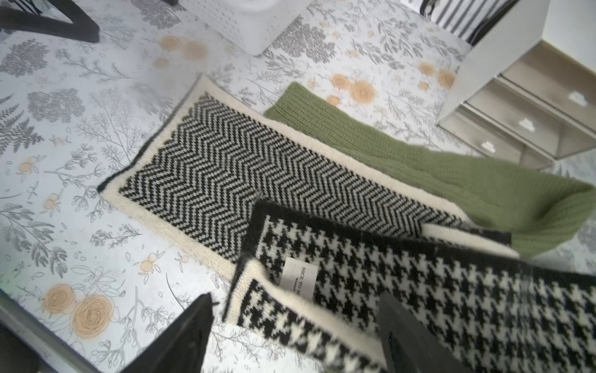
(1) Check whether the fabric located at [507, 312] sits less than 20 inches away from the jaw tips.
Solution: Yep
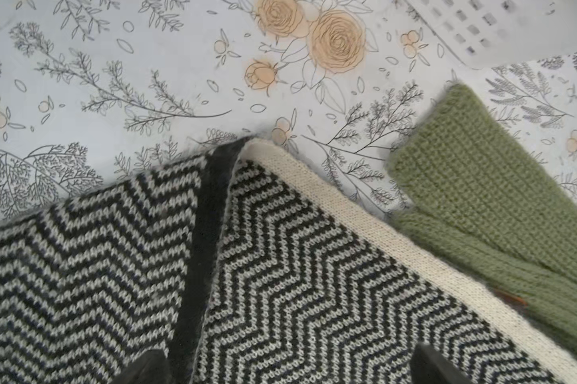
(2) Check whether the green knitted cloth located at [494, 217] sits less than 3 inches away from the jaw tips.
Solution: Nope
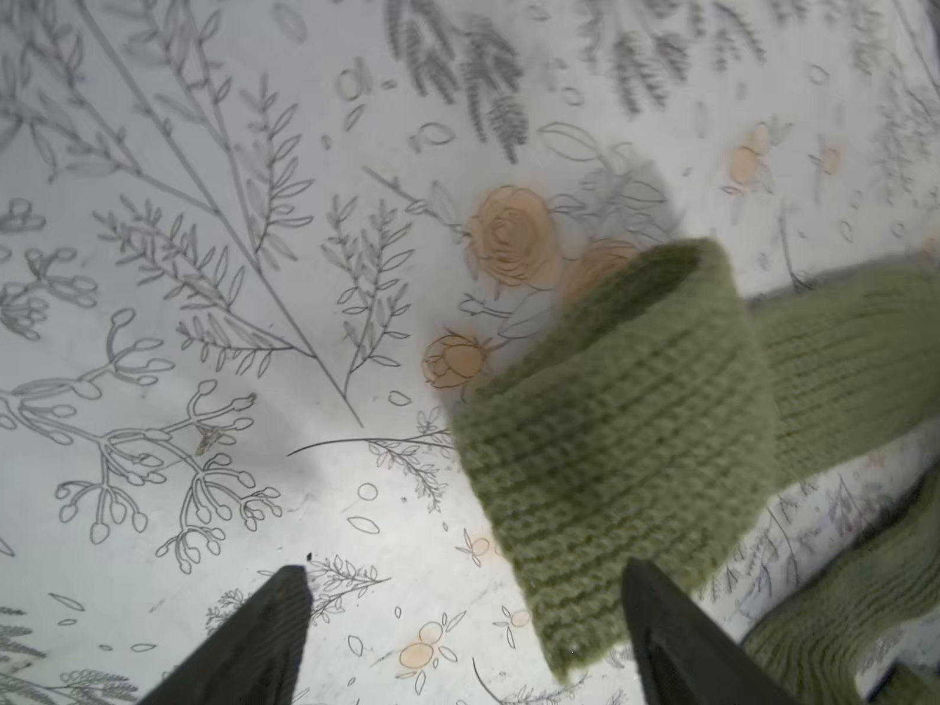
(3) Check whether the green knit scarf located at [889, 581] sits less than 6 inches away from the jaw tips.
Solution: Nope
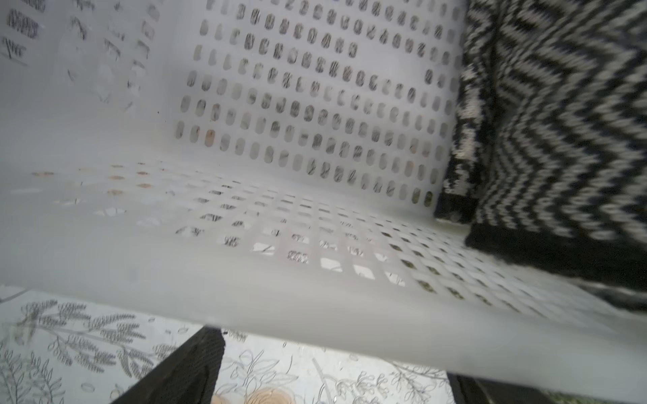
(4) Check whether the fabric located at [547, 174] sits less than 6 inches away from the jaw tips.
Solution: Yep
